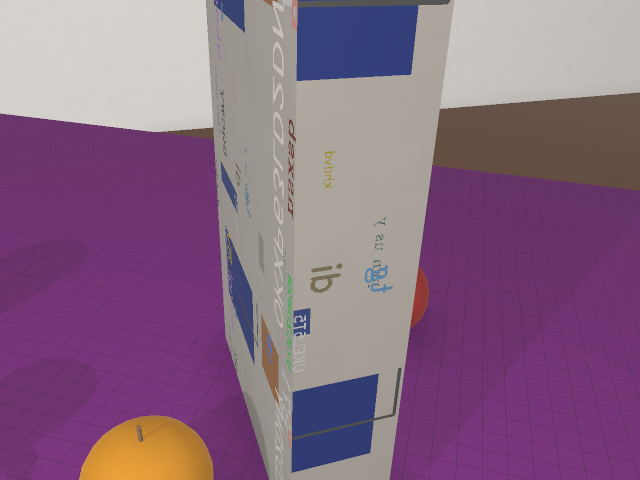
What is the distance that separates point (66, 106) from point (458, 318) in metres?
2.85

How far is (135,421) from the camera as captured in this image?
0.33m

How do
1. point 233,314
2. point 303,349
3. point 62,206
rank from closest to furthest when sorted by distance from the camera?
point 303,349, point 233,314, point 62,206

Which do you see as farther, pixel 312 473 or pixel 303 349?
pixel 312 473

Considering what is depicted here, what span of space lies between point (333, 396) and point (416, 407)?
6.56 inches

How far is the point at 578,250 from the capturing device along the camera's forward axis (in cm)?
63.5

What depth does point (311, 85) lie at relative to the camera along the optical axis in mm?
205

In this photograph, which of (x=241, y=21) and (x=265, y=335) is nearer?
(x=241, y=21)

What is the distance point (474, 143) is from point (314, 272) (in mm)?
3046

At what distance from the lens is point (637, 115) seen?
365.2cm

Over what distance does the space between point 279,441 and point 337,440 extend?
0.04 m

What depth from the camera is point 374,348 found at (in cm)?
27.7

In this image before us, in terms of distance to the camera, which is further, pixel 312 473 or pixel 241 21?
pixel 312 473

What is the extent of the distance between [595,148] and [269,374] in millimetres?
3215

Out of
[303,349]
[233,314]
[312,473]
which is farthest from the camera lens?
[233,314]

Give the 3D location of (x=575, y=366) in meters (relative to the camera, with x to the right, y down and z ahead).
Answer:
(0.203, 0.101, 0.475)

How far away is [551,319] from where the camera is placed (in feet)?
1.73

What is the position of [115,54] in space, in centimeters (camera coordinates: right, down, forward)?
(-98.6, -89.4, 287.8)

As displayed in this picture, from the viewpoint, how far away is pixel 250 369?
386mm

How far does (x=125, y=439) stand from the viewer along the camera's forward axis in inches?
12.39

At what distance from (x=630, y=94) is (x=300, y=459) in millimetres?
4456

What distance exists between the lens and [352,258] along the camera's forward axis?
9.73 inches

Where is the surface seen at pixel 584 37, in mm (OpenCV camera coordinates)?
(1657, -1268, 3740)
